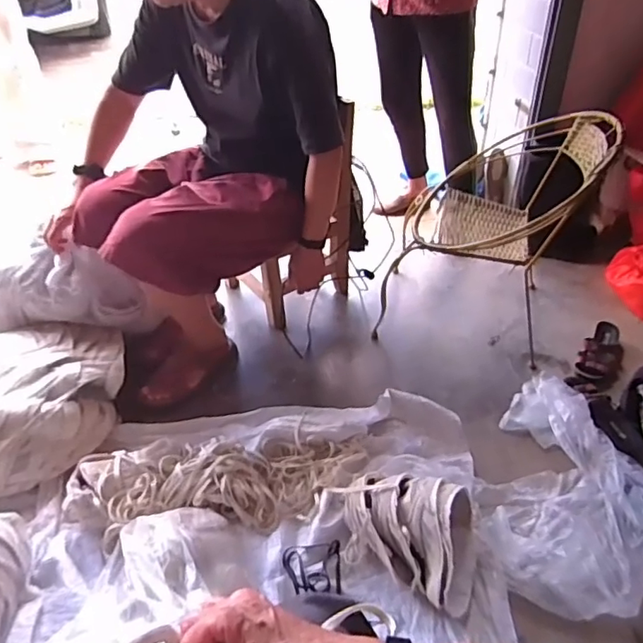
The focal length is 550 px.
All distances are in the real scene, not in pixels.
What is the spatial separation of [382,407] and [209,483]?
1.368 feet

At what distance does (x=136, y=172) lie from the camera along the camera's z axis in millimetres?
1231

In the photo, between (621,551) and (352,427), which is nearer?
(621,551)

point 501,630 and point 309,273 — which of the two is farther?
point 309,273

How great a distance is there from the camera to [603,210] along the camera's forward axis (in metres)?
1.922

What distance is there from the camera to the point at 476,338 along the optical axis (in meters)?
1.547

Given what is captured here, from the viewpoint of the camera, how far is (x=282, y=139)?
3.873 ft

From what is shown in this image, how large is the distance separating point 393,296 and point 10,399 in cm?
100.7

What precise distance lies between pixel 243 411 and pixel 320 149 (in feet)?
2.112

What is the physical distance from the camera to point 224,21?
109.9 centimetres

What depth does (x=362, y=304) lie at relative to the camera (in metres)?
1.677

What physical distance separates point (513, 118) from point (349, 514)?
1565mm

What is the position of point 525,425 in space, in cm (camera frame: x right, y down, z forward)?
(49.4, 24.9, 129.0)

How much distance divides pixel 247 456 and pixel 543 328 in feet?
3.035

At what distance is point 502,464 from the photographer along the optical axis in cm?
119.1

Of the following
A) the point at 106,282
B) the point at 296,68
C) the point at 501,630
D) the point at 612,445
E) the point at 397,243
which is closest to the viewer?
the point at 501,630

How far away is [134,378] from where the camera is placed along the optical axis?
1452mm

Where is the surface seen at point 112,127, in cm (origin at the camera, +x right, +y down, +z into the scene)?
(-47.1, -44.7, 131.2)

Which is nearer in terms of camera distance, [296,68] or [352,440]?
[296,68]

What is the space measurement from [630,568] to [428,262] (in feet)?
3.869

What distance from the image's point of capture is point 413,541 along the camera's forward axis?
0.987 m

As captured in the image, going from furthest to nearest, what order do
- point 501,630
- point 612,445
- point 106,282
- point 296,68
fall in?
1. point 106,282
2. point 612,445
3. point 296,68
4. point 501,630

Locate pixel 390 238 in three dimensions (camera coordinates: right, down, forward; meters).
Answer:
(0.205, -0.242, 1.580)
